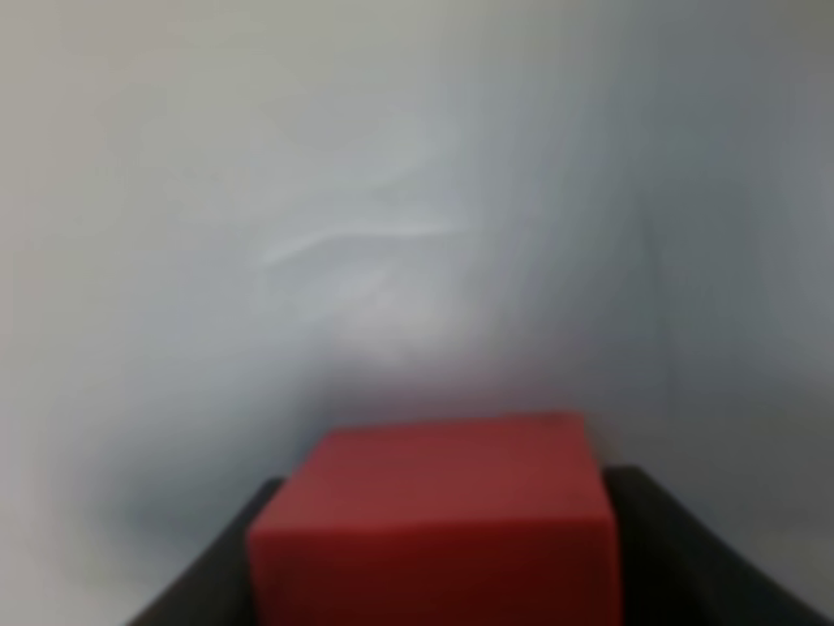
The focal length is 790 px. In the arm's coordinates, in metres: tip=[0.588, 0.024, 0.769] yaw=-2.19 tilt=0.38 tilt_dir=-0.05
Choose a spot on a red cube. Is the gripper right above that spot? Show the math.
Red cube: at (430, 517)
Where the gripper would land: (436, 511)
Error right in the picture: about 0.003 m
Error up in the picture: about 0.006 m
Picture right, in the arm's axes = (cos(yaw), sin(yaw)) = (cos(-2.19), sin(-2.19)) = (-0.580, -0.814)
Picture up, in the arm's axes = (-sin(yaw), cos(yaw)) = (0.814, -0.580)
Move = error right * picture right + error up * picture up = 0.003 * (-0.580, -0.814) + 0.006 * (0.814, -0.580) = (0.003, -0.006) m
New position = tip + move = (0.588, 0.024) + (0.003, -0.006) = (0.591, 0.018) m
Distance to move = sqrt(0.003^2 + (-0.006)^2) = 0.007 m
Lined up (within 0.02 m)? 0.007 < 0.02, so yes
